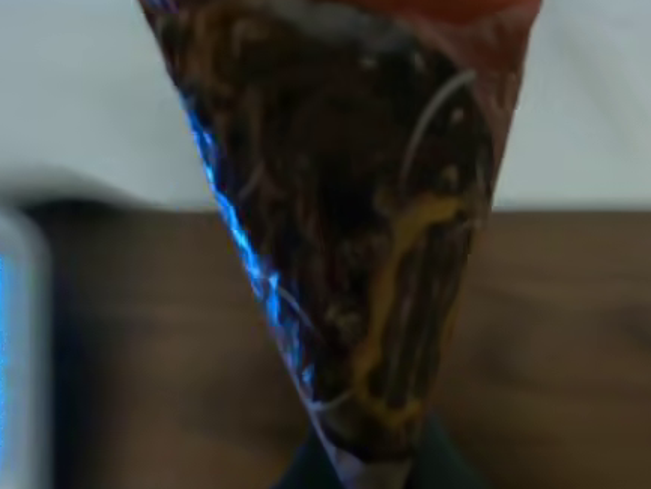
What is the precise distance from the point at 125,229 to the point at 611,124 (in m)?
0.283

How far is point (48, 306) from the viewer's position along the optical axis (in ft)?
0.780

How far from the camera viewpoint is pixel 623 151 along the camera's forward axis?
11.11 inches

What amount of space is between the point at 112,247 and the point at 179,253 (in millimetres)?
33

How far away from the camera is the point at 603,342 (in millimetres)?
252

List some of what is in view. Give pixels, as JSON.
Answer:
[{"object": "brown foil packet", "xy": [343, 221]}]

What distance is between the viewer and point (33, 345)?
0.727ft

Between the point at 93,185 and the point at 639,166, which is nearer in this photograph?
the point at 93,185

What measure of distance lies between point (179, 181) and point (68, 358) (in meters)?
0.095

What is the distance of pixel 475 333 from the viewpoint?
0.249m

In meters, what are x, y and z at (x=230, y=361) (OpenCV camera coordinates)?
(-0.043, 0.054, 0.231)

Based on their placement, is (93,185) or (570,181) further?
(570,181)

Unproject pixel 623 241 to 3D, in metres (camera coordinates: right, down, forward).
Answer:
(0.185, -0.002, 0.288)

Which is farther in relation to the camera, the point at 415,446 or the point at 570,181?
the point at 570,181

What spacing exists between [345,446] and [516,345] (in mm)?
208

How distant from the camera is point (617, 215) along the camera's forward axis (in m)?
0.298

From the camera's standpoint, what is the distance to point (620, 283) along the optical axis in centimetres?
27.2

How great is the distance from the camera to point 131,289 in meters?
0.245
